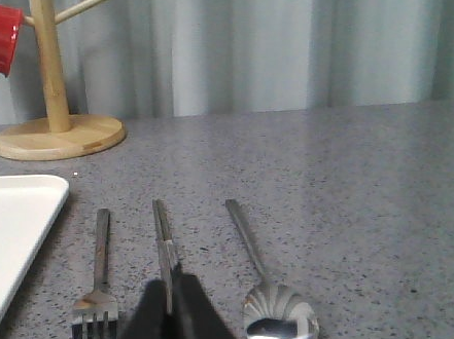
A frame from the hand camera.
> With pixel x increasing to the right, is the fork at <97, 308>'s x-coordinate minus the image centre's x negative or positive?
negative
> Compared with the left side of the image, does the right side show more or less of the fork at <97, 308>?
less
